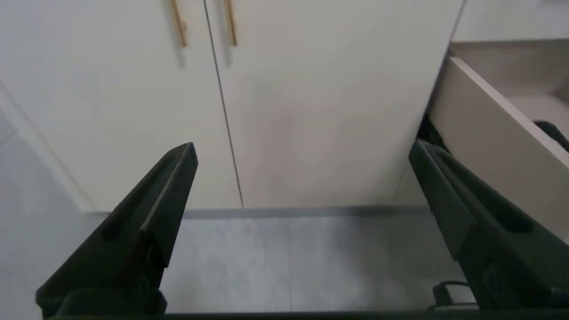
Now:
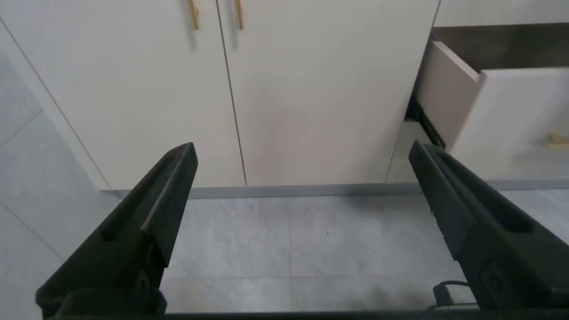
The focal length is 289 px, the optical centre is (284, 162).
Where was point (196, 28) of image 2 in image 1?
[184, 45]
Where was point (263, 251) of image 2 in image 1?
[261, 278]
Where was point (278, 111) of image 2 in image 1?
[277, 131]
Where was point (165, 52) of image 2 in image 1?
[150, 70]
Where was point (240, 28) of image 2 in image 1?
[233, 44]
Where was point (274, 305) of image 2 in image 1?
out of view
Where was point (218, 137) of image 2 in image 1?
[211, 158]
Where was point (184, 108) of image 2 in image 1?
[173, 129]
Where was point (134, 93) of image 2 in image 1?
[117, 113]
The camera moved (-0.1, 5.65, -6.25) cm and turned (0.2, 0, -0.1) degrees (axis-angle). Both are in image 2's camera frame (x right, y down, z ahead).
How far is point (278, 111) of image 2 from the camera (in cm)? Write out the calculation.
Match in image 1: (277, 131)
Lens distortion: small
Corrected for the turn = (277, 131) rotated by (-0.2, 0, 0.1) degrees = (277, 132)
Shift in y = 132 - 111 = 21 px
Pixels from centre = 132 - 162 = -30 px
Depth = (focal length · move down - pixels from centre · move ahead) / shift = (289 · 5.65 - (-30) · (-6.25)) / 21 = (1632.85 - 187.5) / 21 = 1445.35 / 21 = 68.8 cm
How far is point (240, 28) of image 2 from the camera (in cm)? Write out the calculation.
Match in image 1: (233, 44)
Lens distortion: small
Corrected for the turn = (233, 44) rotated by (-0.2, 0, 0.1) degrees = (233, 45)
Shift in y = 45 - 28 = 17 px
Pixels from centre = 45 - 162 = -117 px
Depth = (focal length · move down - pixels from centre · move ahead) / shift = (289 · 5.65 - (-117) · (-6.25)) / 17 = (1632.85 - 731.25) / 17 = 901.6 / 17 = 53.0 cm
